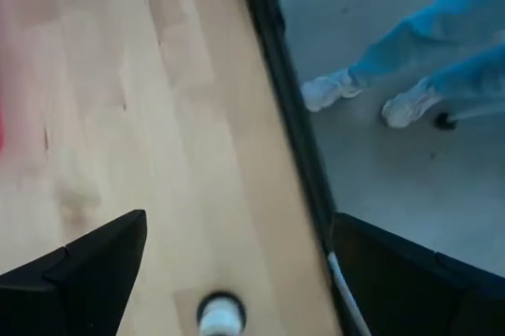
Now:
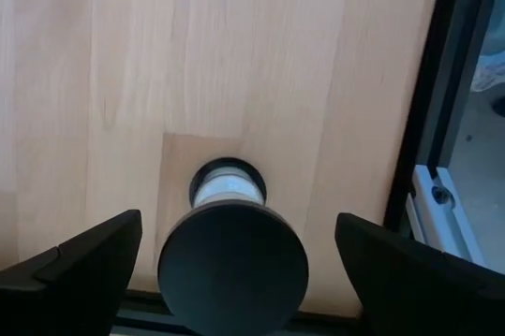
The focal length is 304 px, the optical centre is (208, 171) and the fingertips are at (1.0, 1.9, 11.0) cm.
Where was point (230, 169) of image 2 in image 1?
[215, 304]
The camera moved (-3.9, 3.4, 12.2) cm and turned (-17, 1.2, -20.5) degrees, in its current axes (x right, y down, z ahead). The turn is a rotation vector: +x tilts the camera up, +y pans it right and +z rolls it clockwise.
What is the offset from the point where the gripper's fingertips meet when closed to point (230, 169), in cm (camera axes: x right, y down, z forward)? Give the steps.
Match in image 1: (215, 304)
Lens distortion: small
Without the rotation = (215, 304) rotated by (17, -1.2, 20.5) degrees = (180, 202)
Disparity in x = 180 - 230 = -50 px
Pixels from centre = 180 - 208 = -28 px
Depth = (focal length * move right - pixels from centre * move ahead) / disparity = (304 * (-3.9) - (-28) * 12.2) / (-50) = (-1185.6 - (-341.6)) / (-50) = -844 / (-50) = 16.9 cm
Right of the camera = (x - centre x) * depth / focal length = (230 - 208) * 16.9 / 304 = 1.2 cm
Down from the camera = (y - centre y) * depth / focal length = (169 - 171) * 16.9 / 304 = -0.1 cm
From the fingertips = (right, down, depth) - fingertips = (1.2, -0.1, 16.9) - (1.0, 1.9, 11.0) = (0.2, -2.0, 5.9) cm
Is that point where the fingertips would close? no
